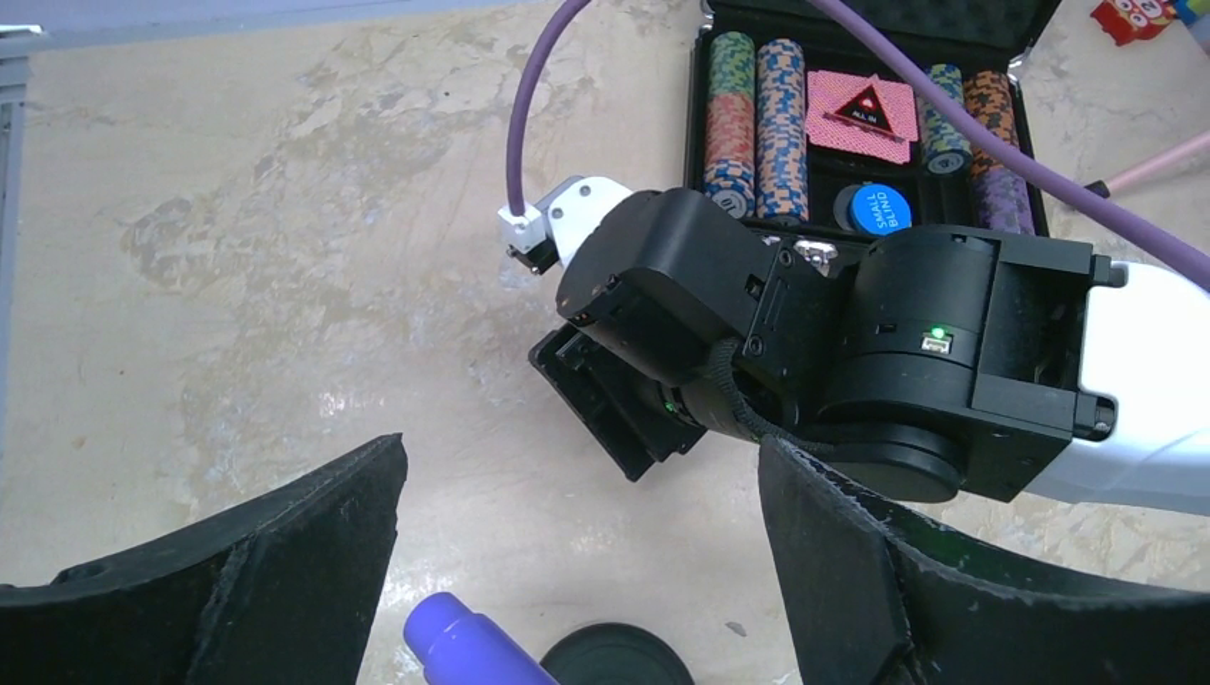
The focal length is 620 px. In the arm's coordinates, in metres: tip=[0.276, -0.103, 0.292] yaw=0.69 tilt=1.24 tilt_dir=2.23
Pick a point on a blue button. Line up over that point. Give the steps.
Blue button: at (879, 210)
Going straight down, the gripper lands at: (562, 547)
Error right in the picture ≈ 0.248 m
Error up in the picture ≈ 0.260 m
Picture right, in the arm's axes = (cos(yaw), sin(yaw)) = (cos(0.69), sin(0.69)) = (0.771, 0.637)
Picture up, in the arm's axes = (-sin(yaw), cos(yaw)) = (-0.637, 0.771)
Move = error right × picture right + error up × picture up = 0.248 × (0.771, 0.637) + 0.260 × (-0.637, 0.771) = (0.026, 0.358) m
Goal = tip + move = (0.276, -0.103) + (0.026, 0.358) = (0.302, 0.255) m
Length of the move = √(0.026² + 0.358²) = 0.359 m
Lined up to begin with (within 0.02 m)? 0.359 ≥ 0.02, so no
